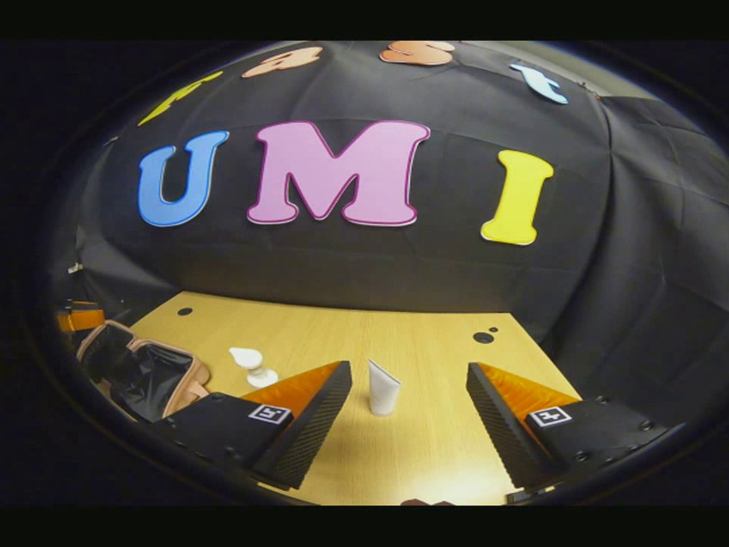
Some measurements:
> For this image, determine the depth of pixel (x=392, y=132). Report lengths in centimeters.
36cm.
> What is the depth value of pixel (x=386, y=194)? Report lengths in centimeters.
Its depth is about 44cm.
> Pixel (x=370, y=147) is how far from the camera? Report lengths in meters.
It's roughly 0.38m from the lens.
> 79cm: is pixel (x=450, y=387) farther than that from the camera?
No
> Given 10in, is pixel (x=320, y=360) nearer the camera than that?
No
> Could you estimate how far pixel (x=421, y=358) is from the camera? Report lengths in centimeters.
I'd estimate 44cm.
